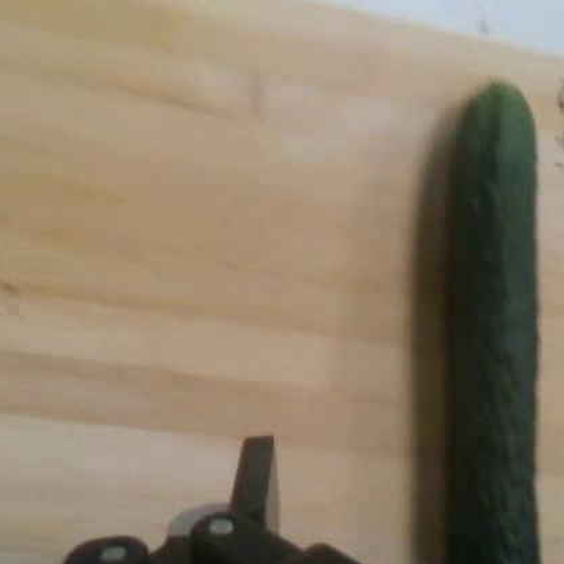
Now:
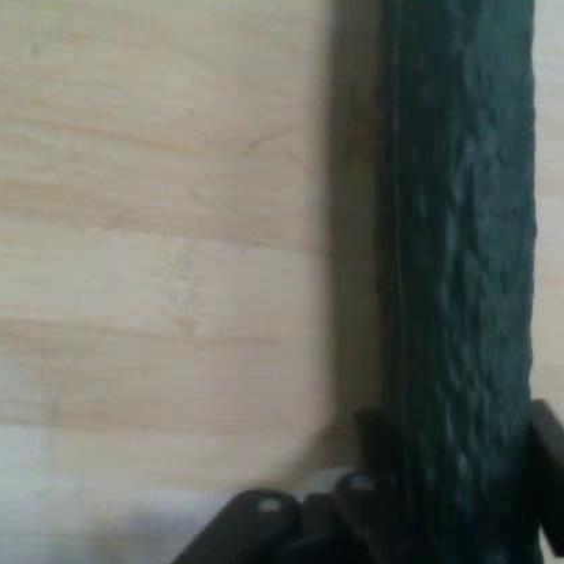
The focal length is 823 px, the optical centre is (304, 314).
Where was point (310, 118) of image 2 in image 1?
[406, 267]
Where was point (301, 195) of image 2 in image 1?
[400, 313]
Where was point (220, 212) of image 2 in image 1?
[353, 322]
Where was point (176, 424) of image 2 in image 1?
[327, 447]
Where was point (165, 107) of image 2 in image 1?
[322, 259]
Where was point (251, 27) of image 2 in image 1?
[372, 213]
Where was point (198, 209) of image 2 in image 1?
[340, 320]
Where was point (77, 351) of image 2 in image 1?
[272, 400]
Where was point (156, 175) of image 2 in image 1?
[316, 299]
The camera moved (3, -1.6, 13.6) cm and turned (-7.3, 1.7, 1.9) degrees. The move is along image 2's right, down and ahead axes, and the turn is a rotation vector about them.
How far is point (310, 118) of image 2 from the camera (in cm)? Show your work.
Same point in image 1: (406, 267)
Lens distortion: small
Corrected for the turn = (406, 267) rotated by (7.3, -1.7, -1.9) degrees = (379, 158)
Shift in x = 379 − 310 = 69 px
Pixels from centre = 379 − 304 = 75 px
Depth = (focal length × move right − pixels from centre × move ahead) ÷ shift = (823 × 3 − 75 × 13.6) ÷ 69 = (2469 − 1020) ÷ 69 = 1449 ÷ 69 = 21.0 cm
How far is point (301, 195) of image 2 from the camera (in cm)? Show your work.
Same point in image 1: (400, 313)
Lens distortion: small
Corrected for the turn = (400, 313) rotated by (7.3, -1.7, -1.9) degrees = (374, 205)
Shift in x = 374 − 301 = 73 px
Pixels from centre = 374 − 304 = 70 px
Depth = (focal length × move right − pixels from centre × move ahead) ÷ shift = (823 × 3 − 70 × 13.6) ÷ 73 = (2469 − 952) ÷ 73 = 1517 ÷ 73 = 20.8 cm
